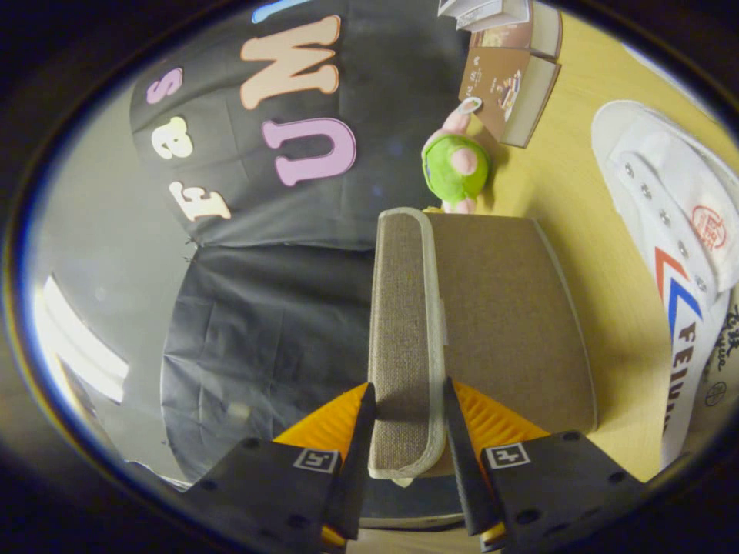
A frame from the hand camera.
Looking through the camera, point (565, 129) is about 15.2 centimeters away.
Point (225, 379) is at a depth of 83.8 centimeters.
Point (339, 275) has a depth from the camera of 106.2 centimeters.
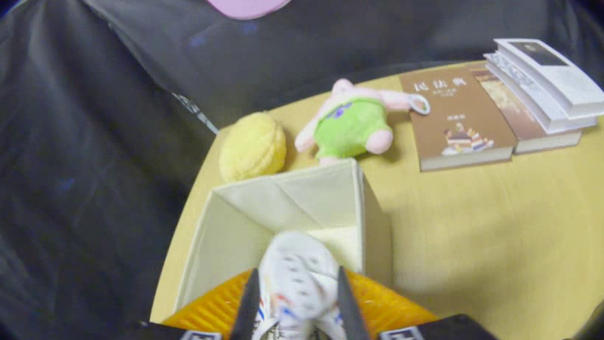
Looking through the camera, point (239, 20) is about 56.6 centimeters away.
Point (263, 121) is at a depth of 52.0 centimeters.
Point (248, 151) has a depth from the camera of 48.6 centimeters.
